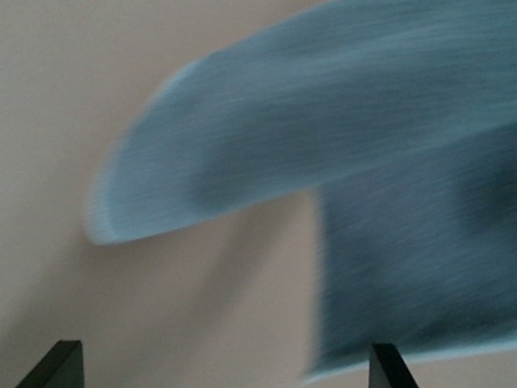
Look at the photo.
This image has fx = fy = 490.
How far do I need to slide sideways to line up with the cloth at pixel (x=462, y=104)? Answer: Right 4.5 in.
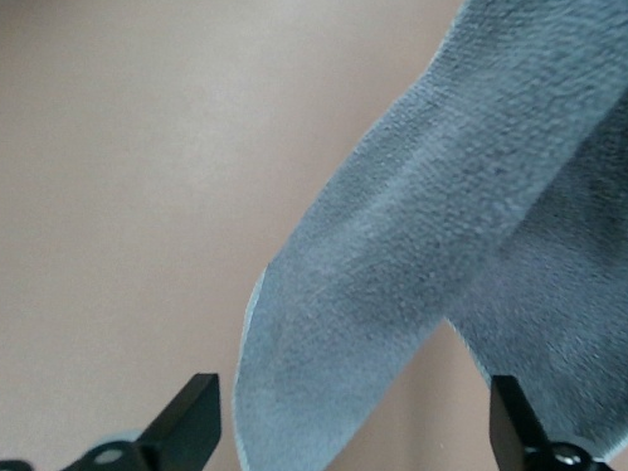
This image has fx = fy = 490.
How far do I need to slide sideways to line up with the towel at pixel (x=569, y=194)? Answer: Right 3.4 in.
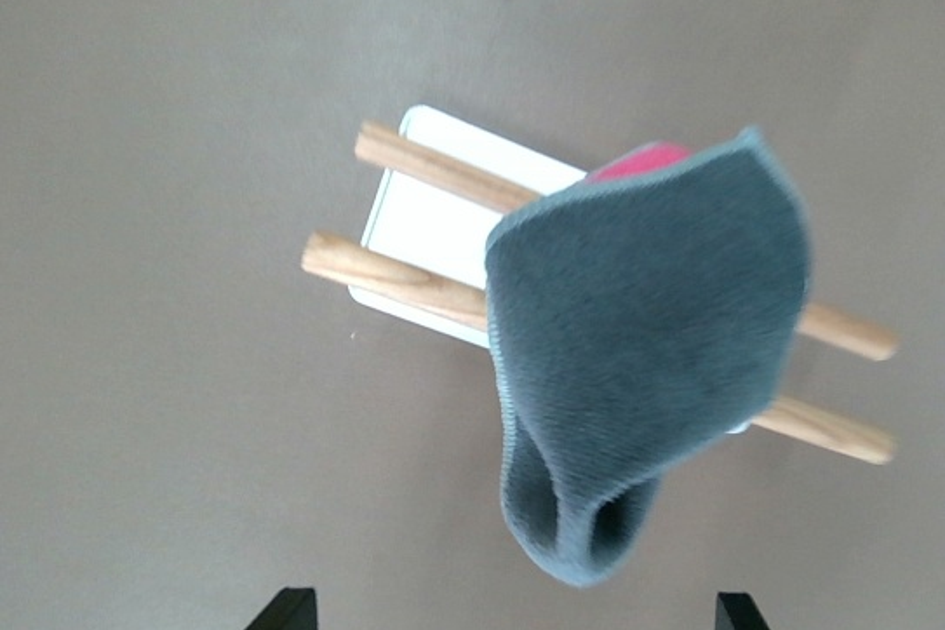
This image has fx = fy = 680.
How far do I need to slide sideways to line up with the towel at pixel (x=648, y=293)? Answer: Right 1.2 in.
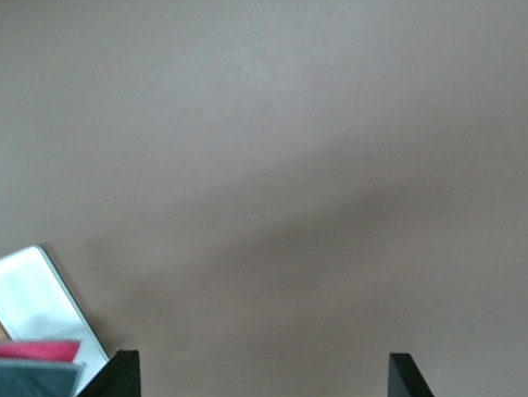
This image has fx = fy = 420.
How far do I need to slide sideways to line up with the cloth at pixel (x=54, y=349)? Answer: Left 10.4 in.
